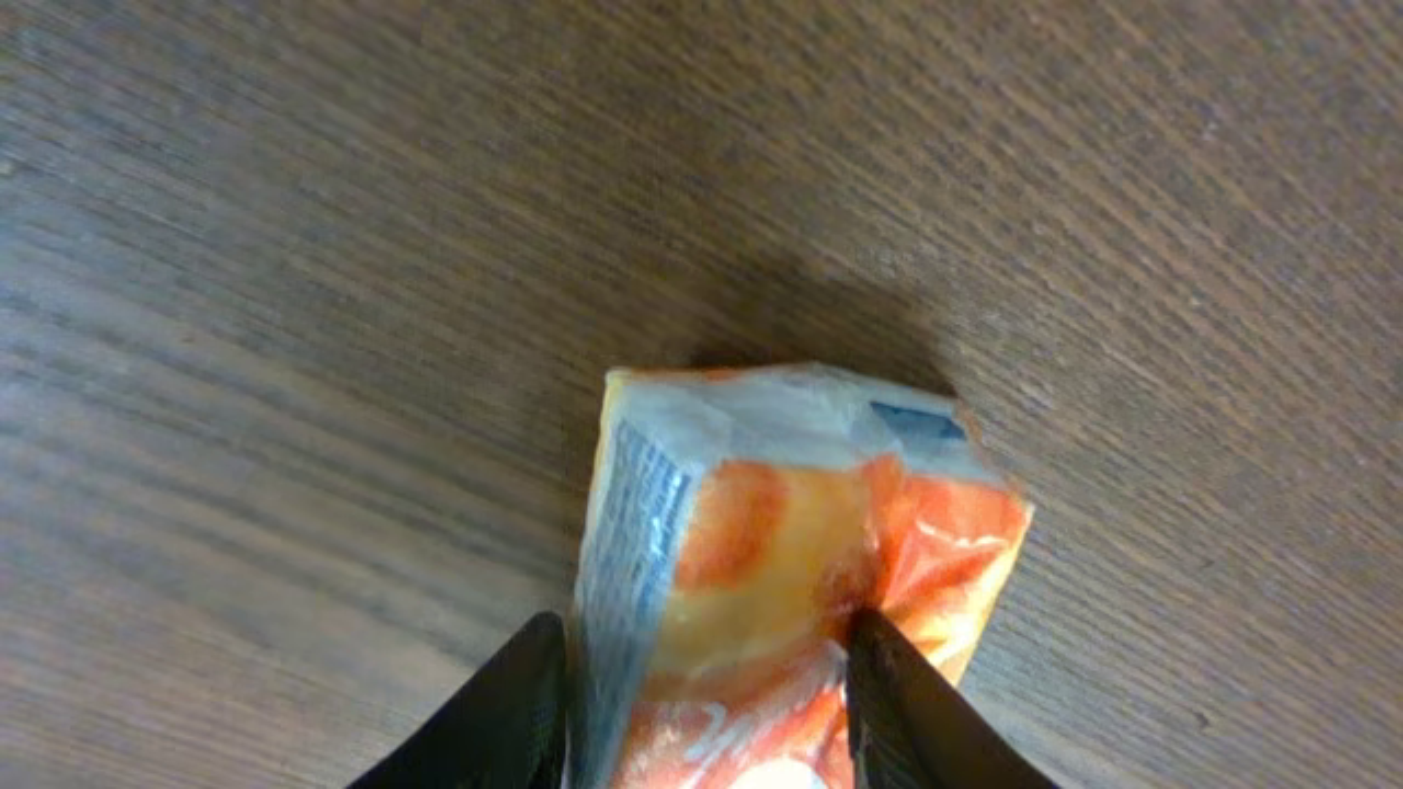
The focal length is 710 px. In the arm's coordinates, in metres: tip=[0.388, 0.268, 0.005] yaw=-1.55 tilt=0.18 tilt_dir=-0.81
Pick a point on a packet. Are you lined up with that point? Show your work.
Packet: pixel (801, 502)
Spot straight below the gripper: (693, 652)
Error right in the picture ≈ 0.010 m
Error up in the picture ≈ 0.028 m
Picture right, in the arm's axes = (cos(yaw), sin(yaw)) = (cos(-1.55), sin(-1.55)) = (0.021, -1.000)
Picture up, in the arm's axes = (-sin(yaw), cos(yaw)) = (1.000, 0.021)
Move = error right · picture right + error up · picture up = 0.010 · (0.021, -1.000) + 0.028 · (1.000, 0.021) = (0.028, -0.009) m
New position = tip + move = (0.388, 0.268) + (0.028, -0.009) = (0.416, 0.259) m
Distance to move = √(0.028² + (-0.009)²) = 0.029 m
Lined up (within 0.02 m)? 0.029 ≥ 0.02, so no
